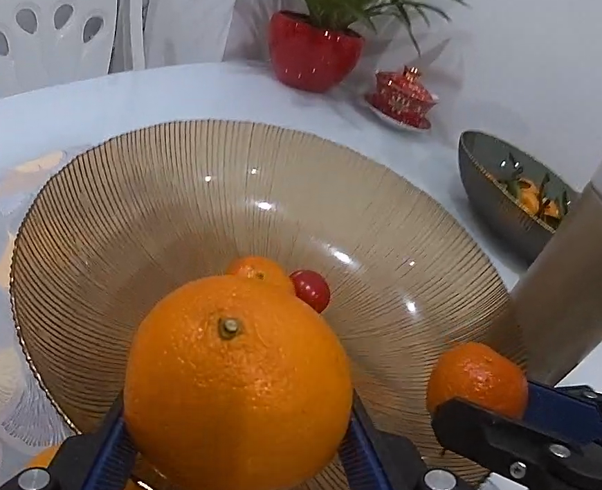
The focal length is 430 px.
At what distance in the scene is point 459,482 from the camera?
0.227ft

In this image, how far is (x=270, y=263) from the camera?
0.834 feet

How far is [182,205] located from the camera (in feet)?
0.900

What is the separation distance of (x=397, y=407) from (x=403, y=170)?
1.200 ft

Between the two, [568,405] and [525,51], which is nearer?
[568,405]

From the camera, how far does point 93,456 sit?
0.071m

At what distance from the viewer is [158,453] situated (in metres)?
0.081

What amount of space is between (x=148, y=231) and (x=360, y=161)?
0.156 m

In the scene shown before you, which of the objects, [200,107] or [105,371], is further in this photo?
[200,107]

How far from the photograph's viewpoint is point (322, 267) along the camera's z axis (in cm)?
29.2

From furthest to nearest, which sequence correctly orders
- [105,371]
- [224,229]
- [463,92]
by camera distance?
[463,92] → [224,229] → [105,371]

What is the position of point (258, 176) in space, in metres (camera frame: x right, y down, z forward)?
(-0.030, -0.049, 0.303)

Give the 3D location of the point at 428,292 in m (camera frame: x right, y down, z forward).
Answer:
(0.087, 0.030, 0.278)

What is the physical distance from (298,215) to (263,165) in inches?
1.74

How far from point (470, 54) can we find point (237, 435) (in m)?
0.698

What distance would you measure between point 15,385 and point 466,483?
204 mm

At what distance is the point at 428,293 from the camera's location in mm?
278

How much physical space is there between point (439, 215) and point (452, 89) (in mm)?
462

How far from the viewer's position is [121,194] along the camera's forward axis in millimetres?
239

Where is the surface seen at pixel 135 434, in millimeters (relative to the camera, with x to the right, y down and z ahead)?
(-37, 43, 85)

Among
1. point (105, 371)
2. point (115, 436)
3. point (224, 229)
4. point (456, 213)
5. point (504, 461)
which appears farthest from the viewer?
point (456, 213)

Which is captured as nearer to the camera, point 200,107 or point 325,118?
point 200,107

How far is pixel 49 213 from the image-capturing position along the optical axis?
0.599 feet
